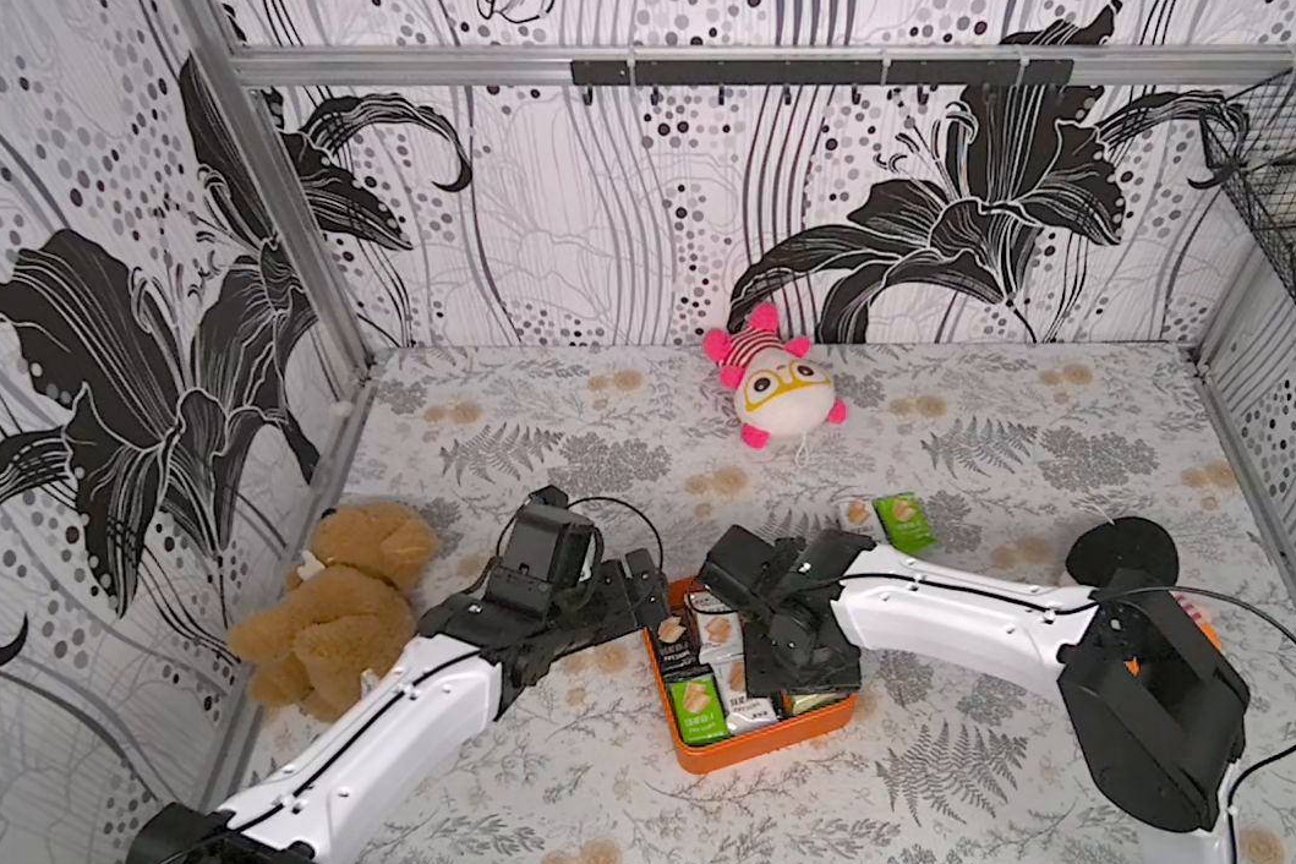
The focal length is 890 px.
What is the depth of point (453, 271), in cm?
116.2
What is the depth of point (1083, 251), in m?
1.158
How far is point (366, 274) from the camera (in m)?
1.166
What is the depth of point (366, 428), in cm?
116.4
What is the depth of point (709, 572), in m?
0.748
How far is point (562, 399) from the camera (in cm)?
118.6
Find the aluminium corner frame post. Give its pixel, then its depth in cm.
(261, 149), 99.5 cm
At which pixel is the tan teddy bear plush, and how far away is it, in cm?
(366, 554), 93.0 cm
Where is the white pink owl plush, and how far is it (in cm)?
(777, 389), 109.8 cm
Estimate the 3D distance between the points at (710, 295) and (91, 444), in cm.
70.7
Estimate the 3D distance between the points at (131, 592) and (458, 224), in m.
0.543
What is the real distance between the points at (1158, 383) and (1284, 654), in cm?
39.8
